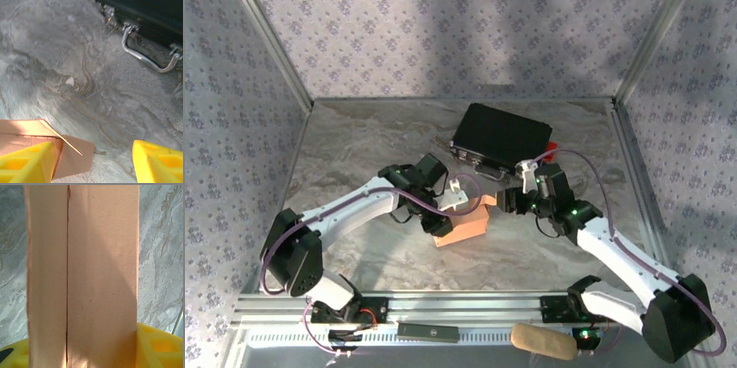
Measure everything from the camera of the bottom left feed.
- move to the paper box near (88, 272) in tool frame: Left: 0.006 m, up: 0.043 m, back: 0.005 m.
